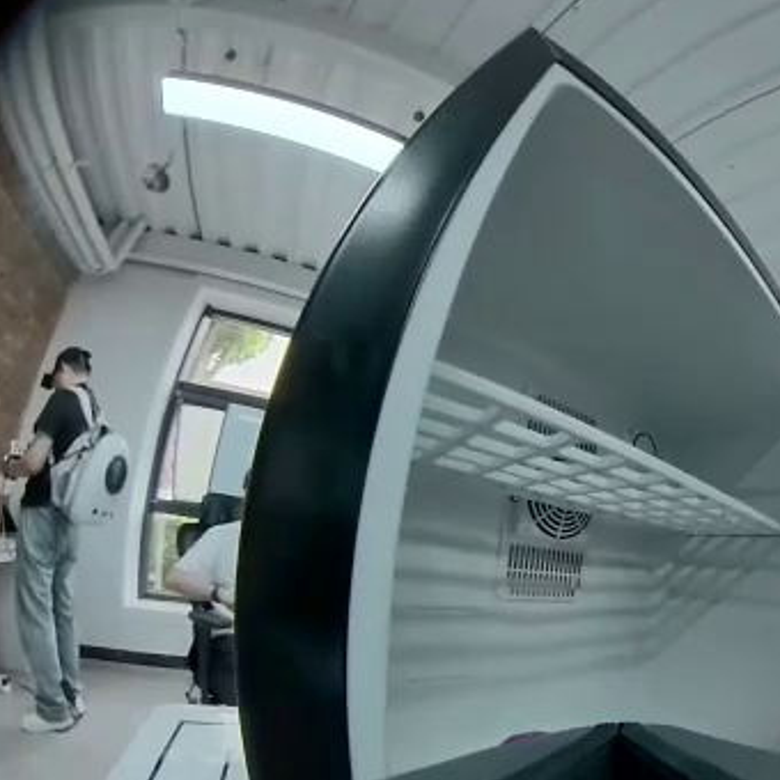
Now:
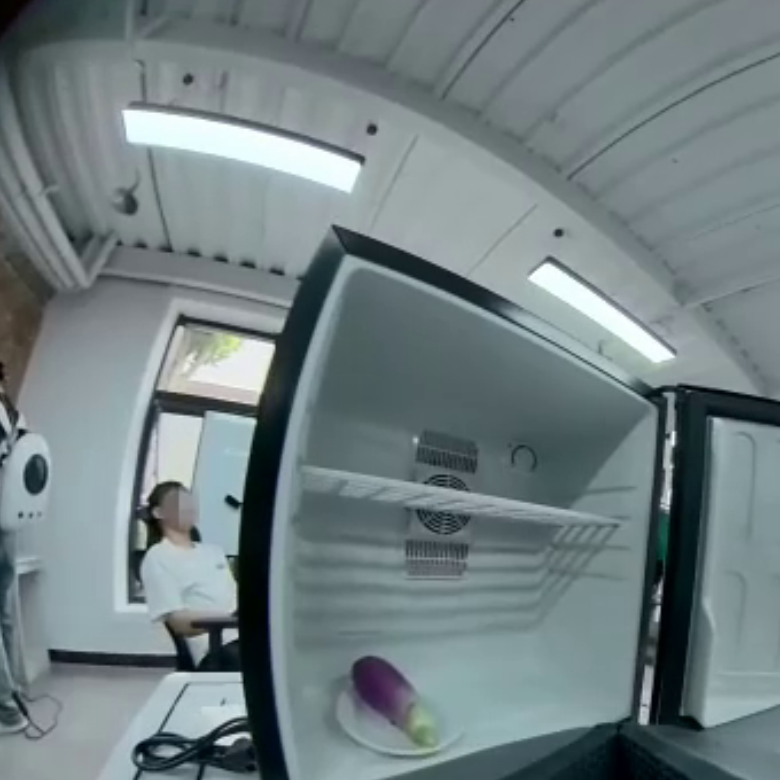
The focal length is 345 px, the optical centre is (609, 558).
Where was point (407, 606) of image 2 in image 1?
[505, 638]
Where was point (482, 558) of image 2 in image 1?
[596, 574]
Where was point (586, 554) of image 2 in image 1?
[733, 572]
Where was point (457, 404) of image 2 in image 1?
[595, 363]
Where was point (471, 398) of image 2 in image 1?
[620, 354]
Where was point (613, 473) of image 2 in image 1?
[774, 472]
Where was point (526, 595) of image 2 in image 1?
[641, 621]
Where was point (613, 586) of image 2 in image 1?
[773, 612]
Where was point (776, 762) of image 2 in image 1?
on the gripper
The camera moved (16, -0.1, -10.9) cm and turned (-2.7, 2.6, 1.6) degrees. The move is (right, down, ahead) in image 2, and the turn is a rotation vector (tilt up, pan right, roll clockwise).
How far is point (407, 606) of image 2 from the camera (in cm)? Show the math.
Match in image 1: (505, 638)
Lens distortion: too large to triangulate
Depth by eye: about 42.3 cm
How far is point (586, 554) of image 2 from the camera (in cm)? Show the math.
Match in image 1: (733, 572)
Lens distortion: small
With the camera's turn undone = (733, 572) rotated by (2.7, -2.6, -1.6) degrees = (716, 552)
Disparity in x = 716 - 586 = 130 px
Pixels from centre = 716 - 609 = 107 px
Depth = (focal length * move right - pixels from centre * move ahead) / disparity = (345 * 16 - 107 * (-10.9)) / 130 = (5520 - (-1166.3)) / 130 = 6686.3 / 130 = 51.4 cm
